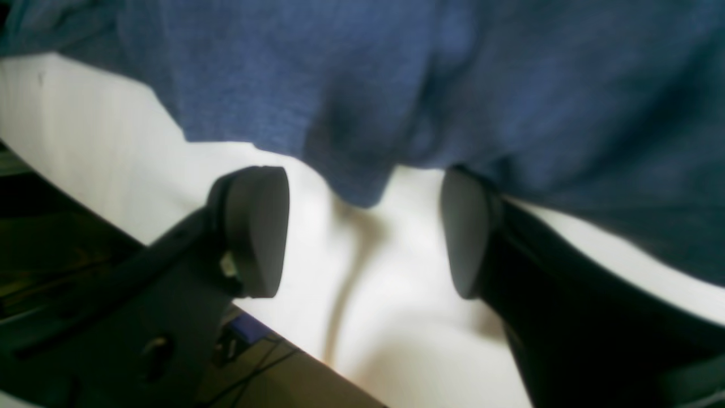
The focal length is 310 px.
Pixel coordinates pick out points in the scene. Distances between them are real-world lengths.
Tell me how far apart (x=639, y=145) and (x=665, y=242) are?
0.106ft

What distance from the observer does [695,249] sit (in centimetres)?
9.1

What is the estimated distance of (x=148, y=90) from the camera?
20.1 centimetres

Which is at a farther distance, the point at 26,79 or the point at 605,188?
the point at 26,79

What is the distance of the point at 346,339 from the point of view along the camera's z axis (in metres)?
0.161

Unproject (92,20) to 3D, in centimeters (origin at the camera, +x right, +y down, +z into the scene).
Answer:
(-18.1, -12.3, 20.4)

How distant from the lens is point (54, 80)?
26.1 centimetres

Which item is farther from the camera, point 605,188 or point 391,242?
point 391,242

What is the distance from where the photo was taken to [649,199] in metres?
0.092

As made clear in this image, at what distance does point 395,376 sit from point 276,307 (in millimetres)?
76

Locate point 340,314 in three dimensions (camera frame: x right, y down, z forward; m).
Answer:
(-0.012, 0.057, 0.161)

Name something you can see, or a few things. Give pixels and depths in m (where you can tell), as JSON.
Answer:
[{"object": "hanging fabric", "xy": [397, 84]}, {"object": "tabletop", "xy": [363, 296], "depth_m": 0.153}]

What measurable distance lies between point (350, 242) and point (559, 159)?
0.304 feet

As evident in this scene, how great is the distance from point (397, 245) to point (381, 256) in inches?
0.41

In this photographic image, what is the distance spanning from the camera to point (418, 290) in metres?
0.139

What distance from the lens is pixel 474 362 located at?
0.428ft

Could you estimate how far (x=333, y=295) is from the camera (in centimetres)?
16.1

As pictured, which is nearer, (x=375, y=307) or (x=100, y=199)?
(x=375, y=307)
